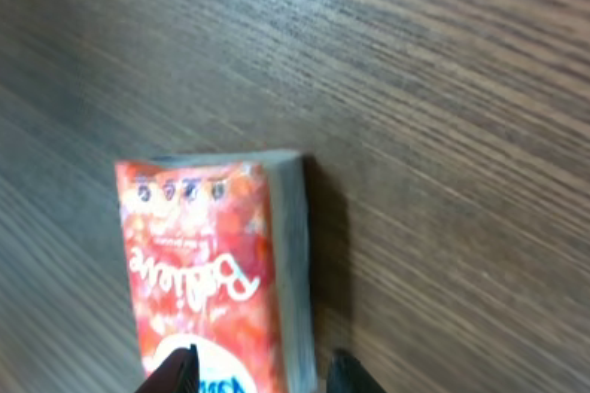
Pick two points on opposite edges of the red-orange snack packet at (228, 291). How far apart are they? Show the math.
Physical span ≈ 4.9 cm
Endpoints: (133, 298), (307, 287)
Apparent span = √((307 − 133)² + (298 − 287)²) = 174 px
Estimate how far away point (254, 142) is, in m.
0.147
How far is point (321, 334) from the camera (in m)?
0.146
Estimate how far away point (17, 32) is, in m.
0.194
